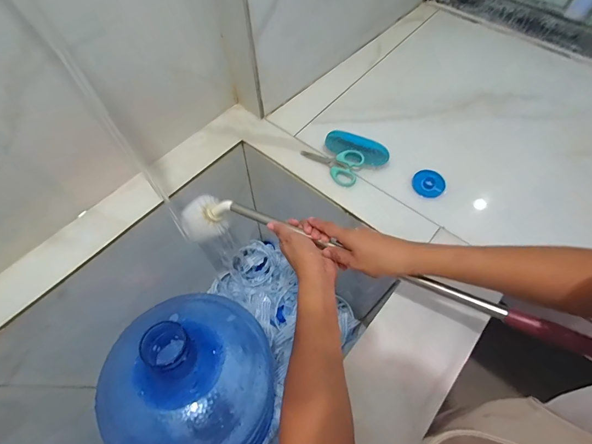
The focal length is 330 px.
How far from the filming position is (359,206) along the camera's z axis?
579 millimetres

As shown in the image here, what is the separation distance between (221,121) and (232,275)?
408mm

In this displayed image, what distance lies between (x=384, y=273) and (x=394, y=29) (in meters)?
0.73

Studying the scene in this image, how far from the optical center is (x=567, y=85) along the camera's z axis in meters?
0.79

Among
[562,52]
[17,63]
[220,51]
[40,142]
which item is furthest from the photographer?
[562,52]

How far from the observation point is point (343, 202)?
1.908 ft

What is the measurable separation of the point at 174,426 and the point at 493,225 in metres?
0.82

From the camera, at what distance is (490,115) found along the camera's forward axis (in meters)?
0.70

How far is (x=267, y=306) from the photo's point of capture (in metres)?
0.86

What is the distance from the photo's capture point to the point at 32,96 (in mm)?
436

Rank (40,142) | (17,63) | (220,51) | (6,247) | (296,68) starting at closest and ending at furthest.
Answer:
1. (17,63)
2. (40,142)
3. (6,247)
4. (220,51)
5. (296,68)

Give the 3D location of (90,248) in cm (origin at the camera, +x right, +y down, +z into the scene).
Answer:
(-33.9, 4.3, 55.3)

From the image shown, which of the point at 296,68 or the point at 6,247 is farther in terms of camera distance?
the point at 296,68

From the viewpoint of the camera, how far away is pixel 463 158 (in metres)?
0.80

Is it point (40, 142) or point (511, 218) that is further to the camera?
point (511, 218)

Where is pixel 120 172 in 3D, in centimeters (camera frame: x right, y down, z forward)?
(-30.2, -8.4, 57.5)

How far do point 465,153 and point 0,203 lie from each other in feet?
2.93

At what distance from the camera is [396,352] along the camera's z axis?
45.6 centimetres

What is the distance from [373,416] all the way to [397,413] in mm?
31

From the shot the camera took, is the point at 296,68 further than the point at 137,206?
Yes

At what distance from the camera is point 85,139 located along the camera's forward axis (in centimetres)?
51.2

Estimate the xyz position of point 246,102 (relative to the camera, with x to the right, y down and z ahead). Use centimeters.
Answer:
(-10.2, -24.8, 69.0)

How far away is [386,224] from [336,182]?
0.12 m
